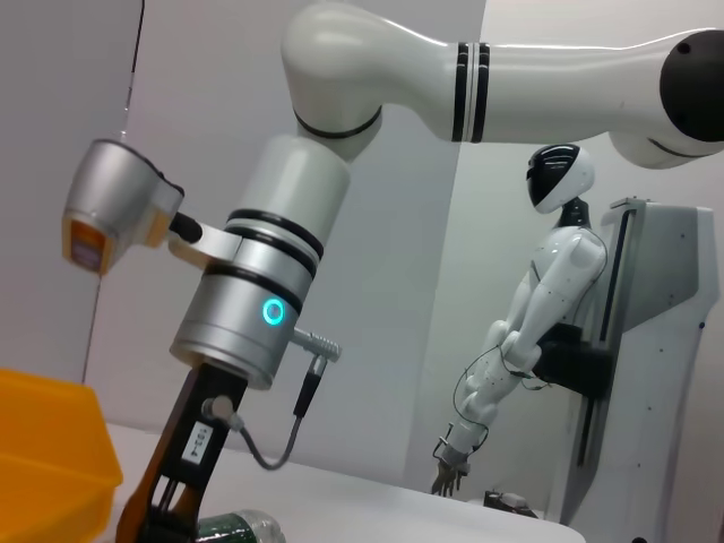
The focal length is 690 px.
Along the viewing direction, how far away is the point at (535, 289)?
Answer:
1848 millimetres
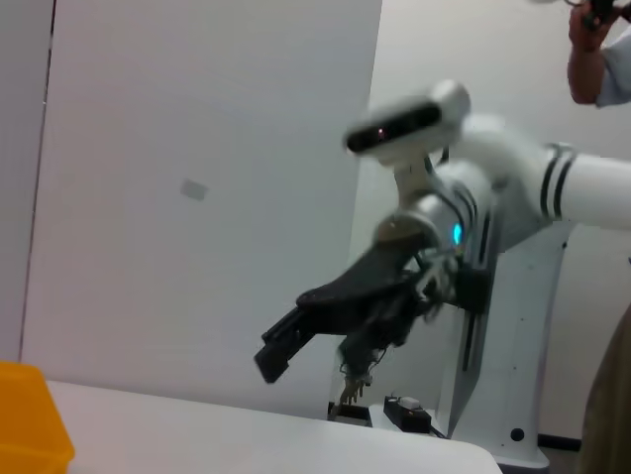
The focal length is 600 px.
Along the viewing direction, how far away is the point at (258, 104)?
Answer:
732 millimetres
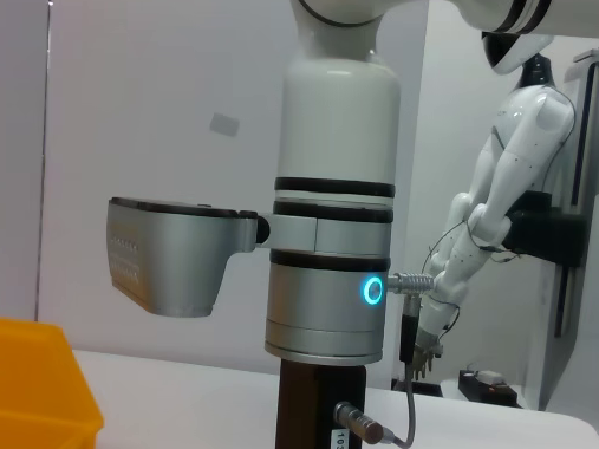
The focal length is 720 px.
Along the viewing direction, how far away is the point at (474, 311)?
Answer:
2393 millimetres
